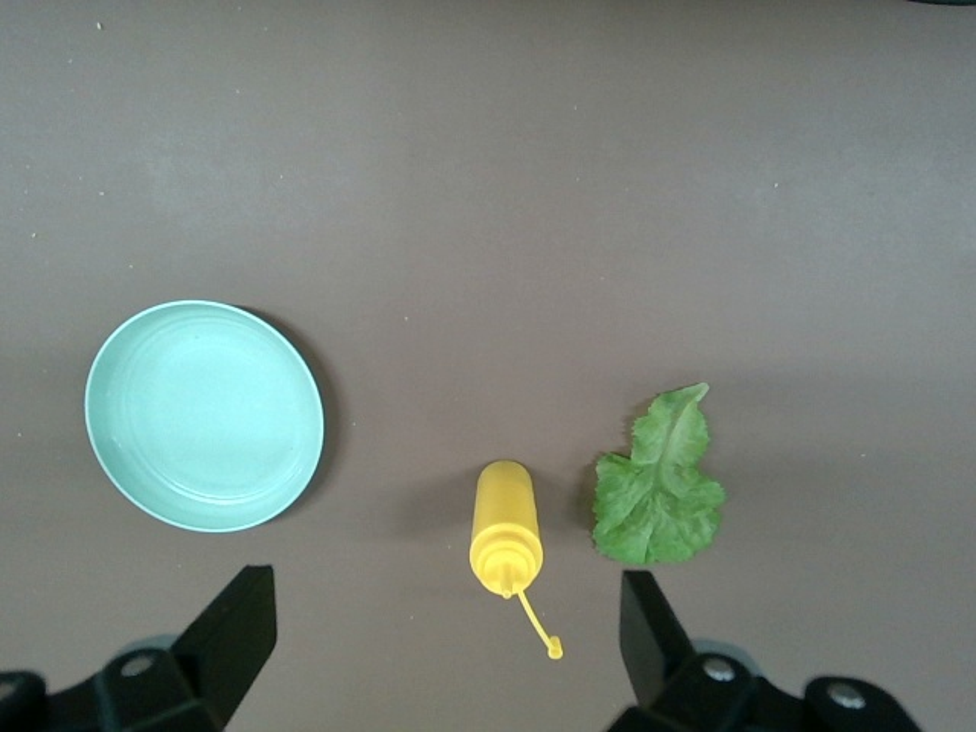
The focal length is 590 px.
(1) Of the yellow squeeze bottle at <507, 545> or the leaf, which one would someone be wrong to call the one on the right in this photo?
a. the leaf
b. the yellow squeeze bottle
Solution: b
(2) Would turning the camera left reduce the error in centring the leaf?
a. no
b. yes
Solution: a
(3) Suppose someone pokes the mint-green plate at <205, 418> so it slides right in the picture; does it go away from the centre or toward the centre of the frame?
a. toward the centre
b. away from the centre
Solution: a
